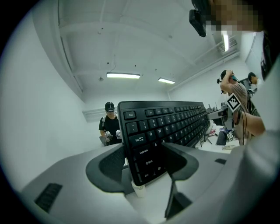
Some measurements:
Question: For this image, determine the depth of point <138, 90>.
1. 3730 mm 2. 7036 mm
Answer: 1

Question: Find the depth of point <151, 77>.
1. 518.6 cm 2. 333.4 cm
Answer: 2

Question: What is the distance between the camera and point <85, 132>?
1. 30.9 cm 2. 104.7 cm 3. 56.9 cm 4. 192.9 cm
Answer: 4

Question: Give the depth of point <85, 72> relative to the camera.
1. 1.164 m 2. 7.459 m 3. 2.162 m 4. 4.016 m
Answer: 3

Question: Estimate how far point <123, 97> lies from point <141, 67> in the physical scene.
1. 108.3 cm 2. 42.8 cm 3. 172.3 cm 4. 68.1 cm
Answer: 3

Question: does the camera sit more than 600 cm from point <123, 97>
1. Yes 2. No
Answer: 2

